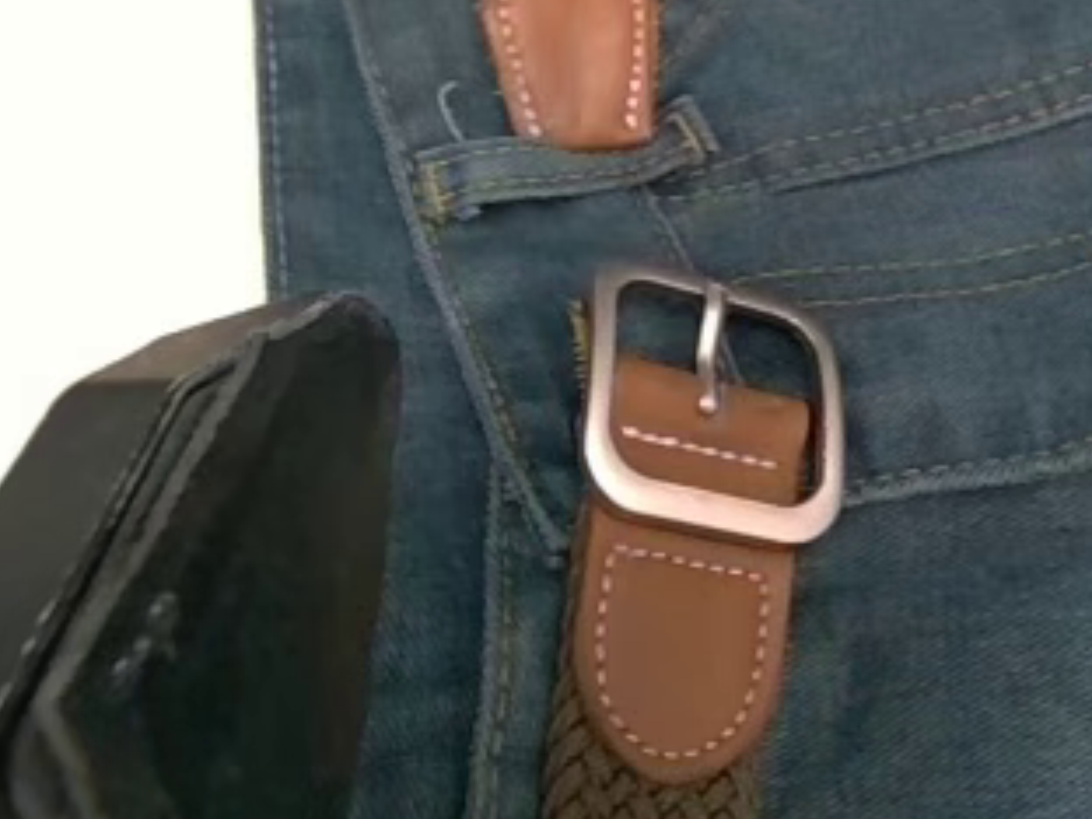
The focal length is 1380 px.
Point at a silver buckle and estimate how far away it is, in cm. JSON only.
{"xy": [645, 498], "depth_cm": 19.0}
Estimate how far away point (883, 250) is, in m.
0.23
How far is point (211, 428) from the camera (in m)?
0.07
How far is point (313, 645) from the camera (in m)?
0.08
